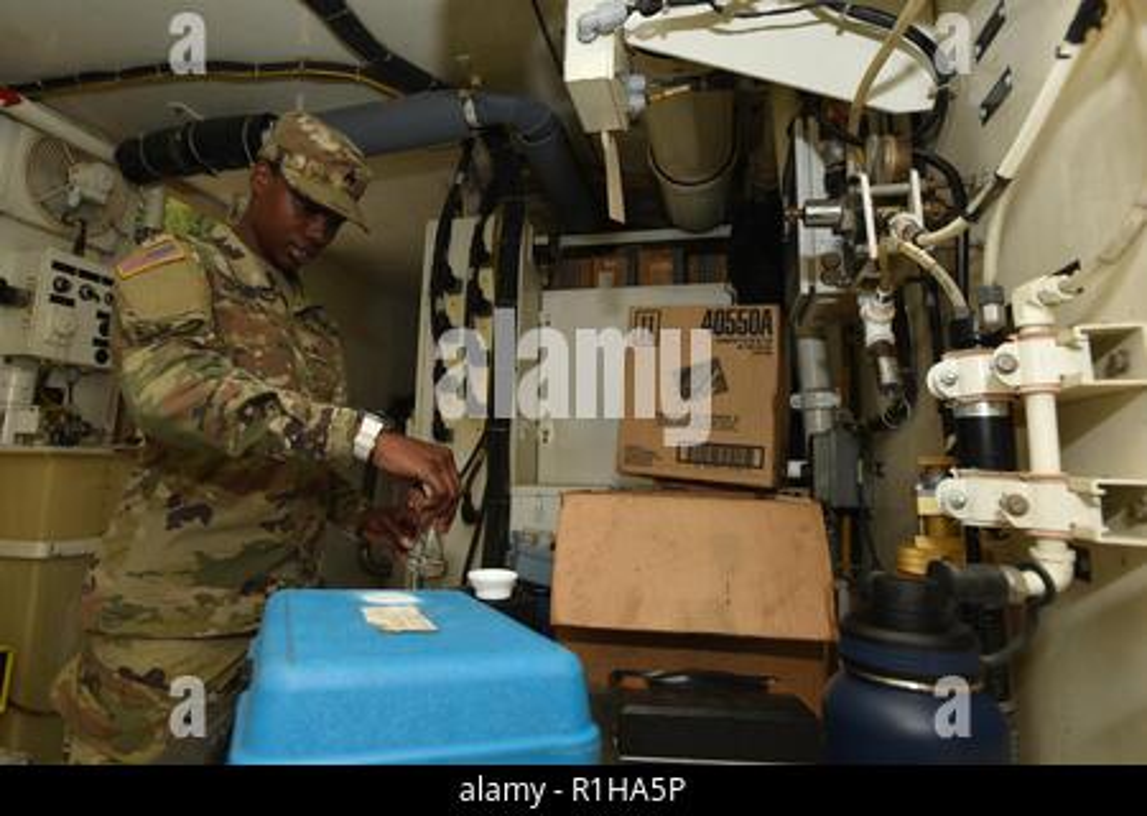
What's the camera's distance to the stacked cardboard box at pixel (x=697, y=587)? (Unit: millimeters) Maybe 1024 millimeters.
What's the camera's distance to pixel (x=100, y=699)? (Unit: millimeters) Maybe 1141 millimeters.
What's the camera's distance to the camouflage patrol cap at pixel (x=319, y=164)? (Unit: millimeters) Maybe 1301 millimeters.
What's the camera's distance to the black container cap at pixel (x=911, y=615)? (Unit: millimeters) Maybe 643 millimeters.
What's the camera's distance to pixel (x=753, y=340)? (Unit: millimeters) Maybe 1537 millimeters.
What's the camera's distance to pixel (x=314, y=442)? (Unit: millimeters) Maybe 1025 millimeters.
